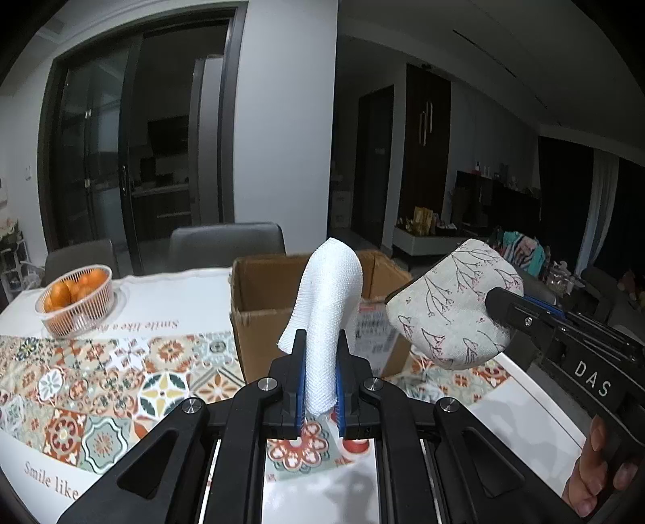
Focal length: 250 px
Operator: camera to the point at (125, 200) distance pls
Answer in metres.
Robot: 1.18
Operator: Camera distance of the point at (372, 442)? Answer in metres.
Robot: 0.25
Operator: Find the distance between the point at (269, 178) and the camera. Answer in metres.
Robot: 1.36
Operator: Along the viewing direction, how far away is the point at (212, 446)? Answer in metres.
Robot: 0.06
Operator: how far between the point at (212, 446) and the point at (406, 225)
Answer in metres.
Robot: 2.66
